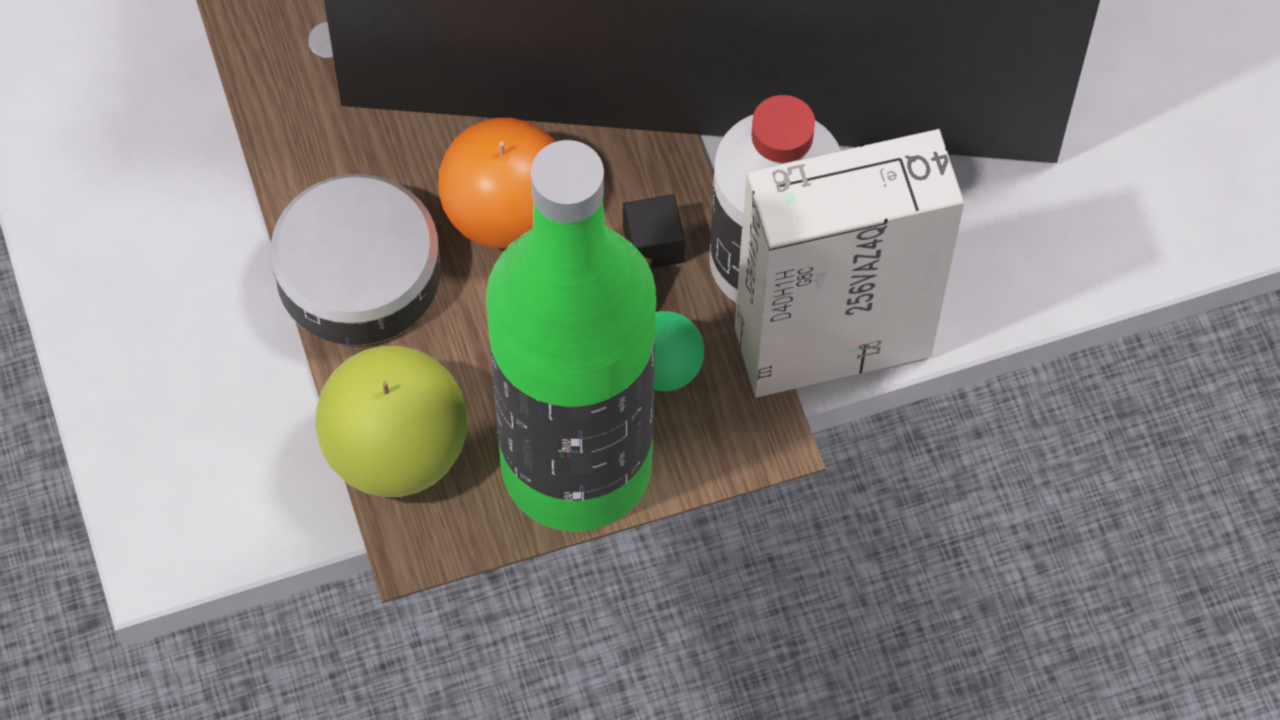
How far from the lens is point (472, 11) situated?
1533 millimetres

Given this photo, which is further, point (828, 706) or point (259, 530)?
point (828, 706)

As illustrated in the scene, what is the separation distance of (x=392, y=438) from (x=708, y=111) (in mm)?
259

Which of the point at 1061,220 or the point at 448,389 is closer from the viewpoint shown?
the point at 448,389

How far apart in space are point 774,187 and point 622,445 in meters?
0.142

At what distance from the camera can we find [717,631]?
2.455 meters

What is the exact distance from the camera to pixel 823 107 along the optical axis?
5.209ft

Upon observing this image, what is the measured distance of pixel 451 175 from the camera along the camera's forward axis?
1.555 meters

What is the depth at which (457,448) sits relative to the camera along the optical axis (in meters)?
1.504

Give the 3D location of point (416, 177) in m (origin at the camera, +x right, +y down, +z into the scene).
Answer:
(-0.117, -0.096, 1.613)

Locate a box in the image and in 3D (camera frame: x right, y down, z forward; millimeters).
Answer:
(845, 261), at (96, -46, 1443)

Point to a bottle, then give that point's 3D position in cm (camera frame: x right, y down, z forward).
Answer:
(572,352), at (-3.0, -0.3, 135.2)

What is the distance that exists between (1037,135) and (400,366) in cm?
35.9

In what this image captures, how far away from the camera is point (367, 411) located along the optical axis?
1481mm

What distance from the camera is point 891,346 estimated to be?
5.067 ft

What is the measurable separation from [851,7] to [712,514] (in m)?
1.043

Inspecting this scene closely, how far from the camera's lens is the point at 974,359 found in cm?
157.3

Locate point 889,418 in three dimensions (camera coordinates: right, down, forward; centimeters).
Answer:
(20.6, 4.8, 253.5)

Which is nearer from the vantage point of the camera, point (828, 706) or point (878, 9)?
point (878, 9)
